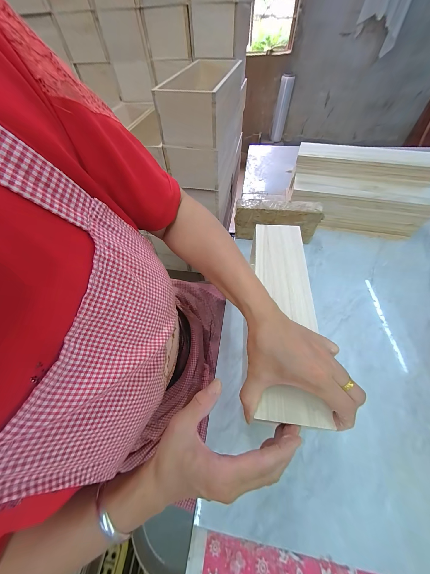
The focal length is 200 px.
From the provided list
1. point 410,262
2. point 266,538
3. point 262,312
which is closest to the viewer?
point 262,312

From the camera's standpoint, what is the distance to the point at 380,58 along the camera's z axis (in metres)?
1.482

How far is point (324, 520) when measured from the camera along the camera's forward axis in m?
0.253

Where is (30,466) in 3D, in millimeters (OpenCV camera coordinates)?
(-126, 123, 134)

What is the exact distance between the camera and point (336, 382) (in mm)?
201

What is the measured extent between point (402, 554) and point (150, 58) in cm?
114.1

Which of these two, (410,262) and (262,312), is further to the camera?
(410,262)

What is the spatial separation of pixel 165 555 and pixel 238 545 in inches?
15.83

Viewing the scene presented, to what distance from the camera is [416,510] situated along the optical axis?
0.255 metres

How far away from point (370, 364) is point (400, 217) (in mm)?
401

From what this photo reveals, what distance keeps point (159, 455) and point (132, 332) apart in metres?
0.129

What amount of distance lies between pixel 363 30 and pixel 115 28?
2.030 m

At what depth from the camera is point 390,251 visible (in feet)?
1.704

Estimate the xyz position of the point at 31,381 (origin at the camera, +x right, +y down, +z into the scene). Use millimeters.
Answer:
(-128, 66, 137)

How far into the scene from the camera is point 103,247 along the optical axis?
169 mm

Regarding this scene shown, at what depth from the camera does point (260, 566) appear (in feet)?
0.795

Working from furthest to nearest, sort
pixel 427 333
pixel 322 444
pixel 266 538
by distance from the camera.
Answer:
1. pixel 427 333
2. pixel 322 444
3. pixel 266 538

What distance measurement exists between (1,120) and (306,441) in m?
0.470

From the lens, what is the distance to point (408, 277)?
472 mm

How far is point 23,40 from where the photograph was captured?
0.418 feet

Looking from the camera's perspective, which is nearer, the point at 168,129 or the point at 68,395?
the point at 68,395

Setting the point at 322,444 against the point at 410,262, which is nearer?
the point at 322,444

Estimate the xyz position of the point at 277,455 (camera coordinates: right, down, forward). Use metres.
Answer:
(0.059, 0.159, 0.186)
